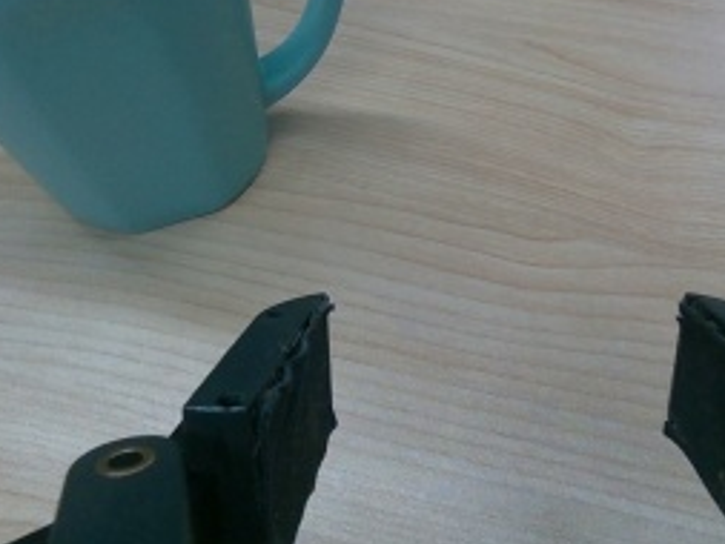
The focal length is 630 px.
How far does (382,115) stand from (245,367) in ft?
0.531

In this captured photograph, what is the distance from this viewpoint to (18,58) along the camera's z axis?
14.6 centimetres

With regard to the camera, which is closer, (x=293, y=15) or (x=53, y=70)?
(x=53, y=70)

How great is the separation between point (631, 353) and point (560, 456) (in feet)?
0.120

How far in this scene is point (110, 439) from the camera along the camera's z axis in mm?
162

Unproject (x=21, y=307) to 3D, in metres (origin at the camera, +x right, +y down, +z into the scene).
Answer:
(-0.095, 0.010, 0.190)

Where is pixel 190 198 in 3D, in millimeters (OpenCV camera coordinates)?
(-50, -22, 195)

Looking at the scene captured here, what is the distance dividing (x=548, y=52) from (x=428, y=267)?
114 mm

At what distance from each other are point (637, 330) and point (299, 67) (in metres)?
0.130

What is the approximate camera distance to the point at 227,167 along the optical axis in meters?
0.194

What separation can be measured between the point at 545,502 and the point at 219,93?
13.5cm

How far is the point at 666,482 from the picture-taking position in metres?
0.138

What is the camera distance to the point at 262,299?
0.183 meters

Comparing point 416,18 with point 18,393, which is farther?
point 416,18

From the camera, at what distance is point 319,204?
7.96 inches

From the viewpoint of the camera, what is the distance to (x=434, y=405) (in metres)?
0.158

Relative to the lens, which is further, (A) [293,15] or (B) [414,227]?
(A) [293,15]

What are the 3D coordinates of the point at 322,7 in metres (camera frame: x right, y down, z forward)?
(-0.011, -0.079, 0.191)

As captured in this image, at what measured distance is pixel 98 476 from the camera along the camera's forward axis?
0.066m

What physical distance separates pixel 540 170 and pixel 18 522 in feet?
0.566

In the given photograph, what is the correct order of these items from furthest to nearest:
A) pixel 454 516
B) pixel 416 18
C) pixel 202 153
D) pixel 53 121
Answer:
pixel 416 18 > pixel 202 153 > pixel 53 121 > pixel 454 516

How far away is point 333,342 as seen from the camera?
0.172 meters

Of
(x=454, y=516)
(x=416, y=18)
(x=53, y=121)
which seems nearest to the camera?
(x=454, y=516)
